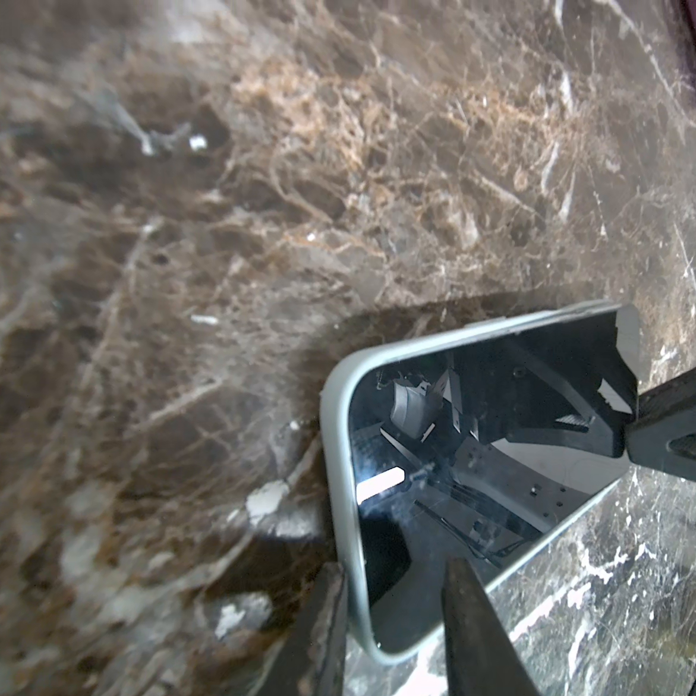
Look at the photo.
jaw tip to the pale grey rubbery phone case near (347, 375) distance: 5 cm.
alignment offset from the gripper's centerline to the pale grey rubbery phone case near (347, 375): Left by 1 cm; up by 4 cm.
